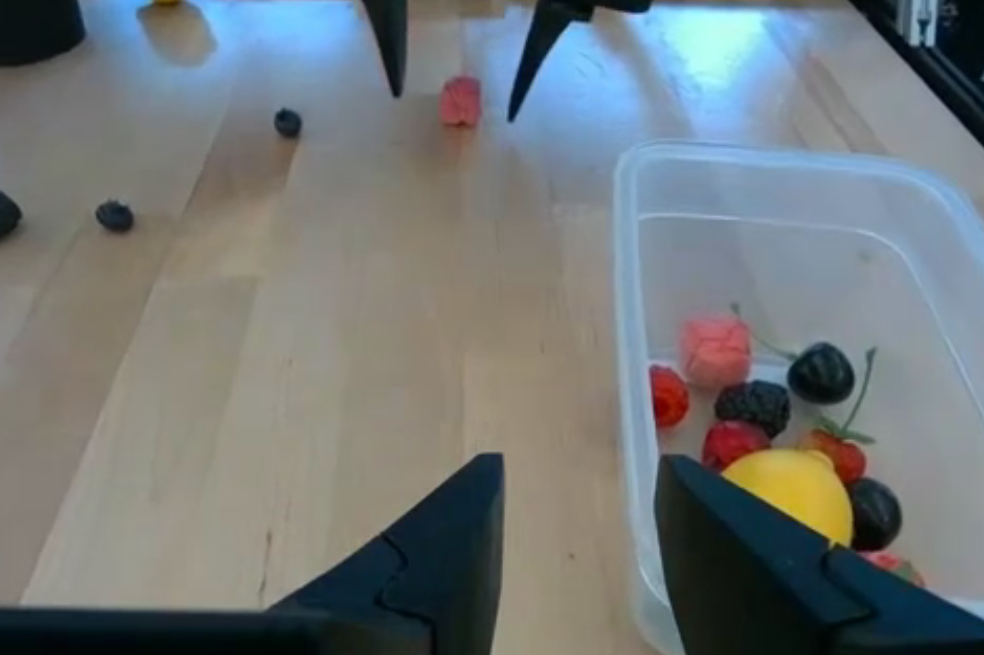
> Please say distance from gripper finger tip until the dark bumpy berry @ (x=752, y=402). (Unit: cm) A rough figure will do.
around 18 centimetres
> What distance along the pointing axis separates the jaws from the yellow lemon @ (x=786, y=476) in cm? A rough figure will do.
around 11 centimetres
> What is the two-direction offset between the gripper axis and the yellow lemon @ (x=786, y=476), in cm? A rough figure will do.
8 centimetres right; 6 centimetres down
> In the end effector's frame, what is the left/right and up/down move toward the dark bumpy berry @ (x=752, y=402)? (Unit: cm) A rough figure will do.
9 centimetres right; 5 centimetres down
